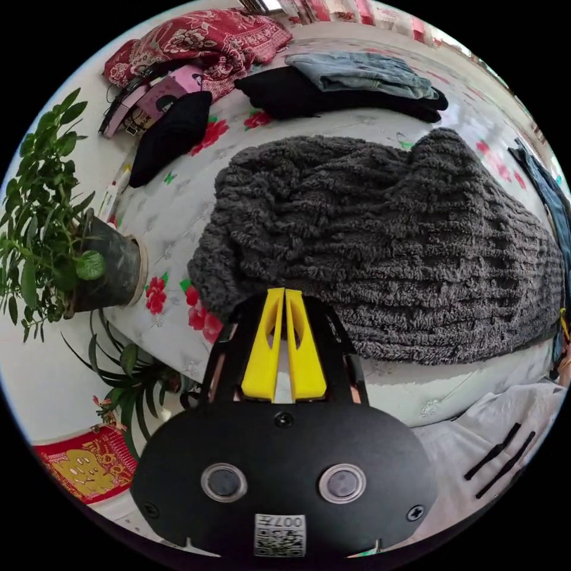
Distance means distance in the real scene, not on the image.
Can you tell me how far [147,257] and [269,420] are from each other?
39.7 cm

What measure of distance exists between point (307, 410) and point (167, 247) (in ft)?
1.131

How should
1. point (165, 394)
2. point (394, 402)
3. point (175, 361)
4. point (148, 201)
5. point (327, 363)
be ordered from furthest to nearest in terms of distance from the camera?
point (165, 394), point (148, 201), point (175, 361), point (394, 402), point (327, 363)

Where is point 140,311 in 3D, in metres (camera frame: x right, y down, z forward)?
(-0.319, 0.047, 0.277)

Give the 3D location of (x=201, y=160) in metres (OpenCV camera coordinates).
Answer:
(-0.182, -0.275, 0.264)

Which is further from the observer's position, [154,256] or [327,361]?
[154,256]

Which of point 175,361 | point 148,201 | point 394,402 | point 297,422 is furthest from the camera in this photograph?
point 148,201

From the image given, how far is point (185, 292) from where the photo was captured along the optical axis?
0.245 m

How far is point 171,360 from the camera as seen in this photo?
0.249 metres

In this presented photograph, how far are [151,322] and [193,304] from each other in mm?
131

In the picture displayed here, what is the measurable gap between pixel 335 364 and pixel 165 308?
305 mm

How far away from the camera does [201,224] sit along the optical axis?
247mm

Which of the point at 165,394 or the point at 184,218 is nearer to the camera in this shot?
the point at 184,218

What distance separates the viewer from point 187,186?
26.6 centimetres

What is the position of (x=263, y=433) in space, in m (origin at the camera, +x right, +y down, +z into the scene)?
(-0.008, 0.046, 0.042)

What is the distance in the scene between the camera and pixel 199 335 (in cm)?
23.1

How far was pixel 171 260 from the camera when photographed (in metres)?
0.261

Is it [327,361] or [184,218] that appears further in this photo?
[184,218]

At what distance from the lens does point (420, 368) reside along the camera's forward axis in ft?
0.518

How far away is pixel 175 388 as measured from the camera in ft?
1.899

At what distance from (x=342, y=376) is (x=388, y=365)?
6.07 inches

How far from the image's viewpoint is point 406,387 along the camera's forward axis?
6.35 inches

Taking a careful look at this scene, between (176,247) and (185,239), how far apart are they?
2.7 cm
